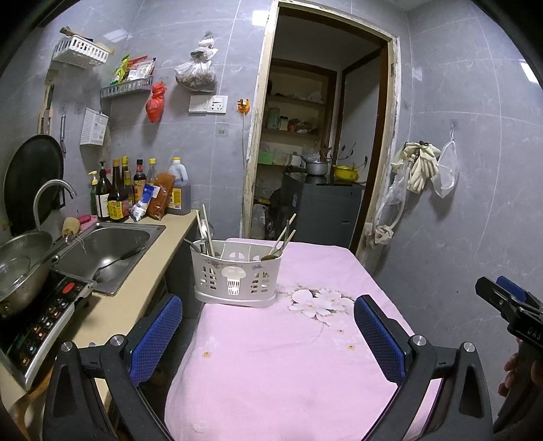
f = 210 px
Would the steel sink at pixel <101, 251> be on the left or right hand side of a person facing the camera head-on?
Answer:
Right
With pixel columns counted from the left edge, is the centre column minus the steel sink at pixel <101, 251>'s column negative or positive?
Answer:
Positive
